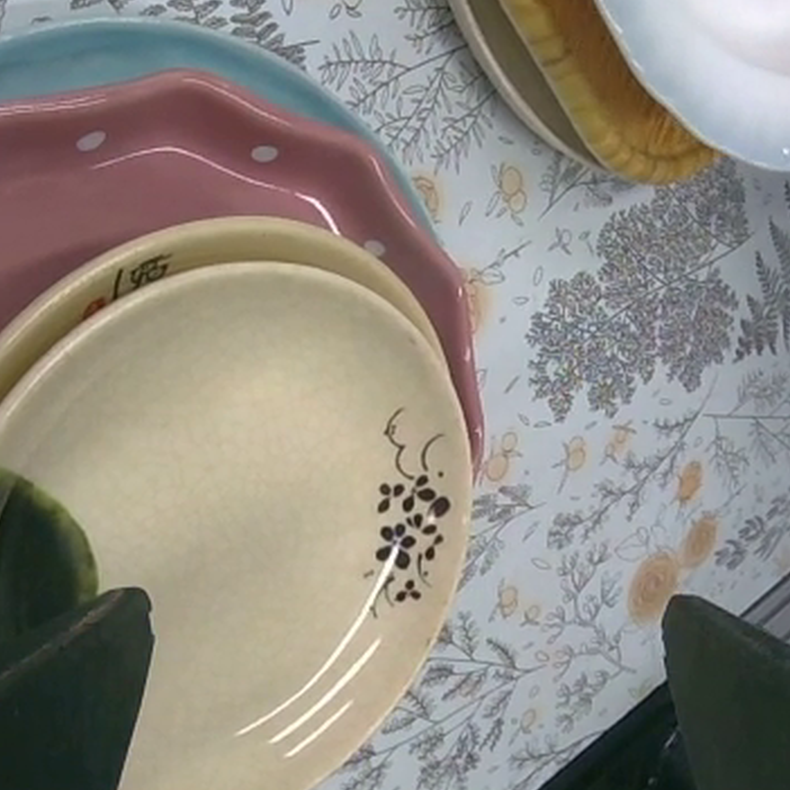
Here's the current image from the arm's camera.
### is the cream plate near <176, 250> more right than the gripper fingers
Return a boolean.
false

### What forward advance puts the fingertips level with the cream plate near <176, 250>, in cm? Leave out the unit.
7.4

